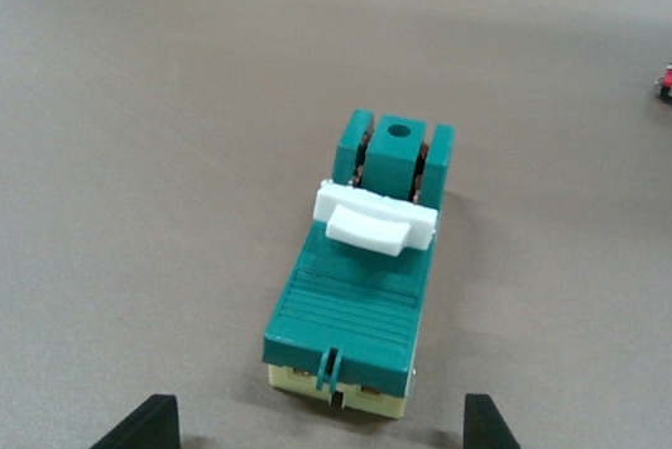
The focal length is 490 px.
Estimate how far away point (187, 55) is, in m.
0.326
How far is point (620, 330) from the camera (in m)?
0.182
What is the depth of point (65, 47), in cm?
32.7
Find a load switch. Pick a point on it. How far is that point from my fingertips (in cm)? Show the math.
Where the fingertips would meet: at (319, 421), depth ≈ 16.4 cm
Load switch: at (364, 295), depth ≈ 15.1 cm
Forward = object depth − fingertip depth = 15.1 − 16.4 = -1.3 cm
Right of the fingertips ≈ 1.5 cm
Down from the fingertips ≈ -4.4 cm
Straight-line distance = √(forward² + right² + down²) = √((-1.3)² + 1.5² + (-4.4)²) = 4.8 cm
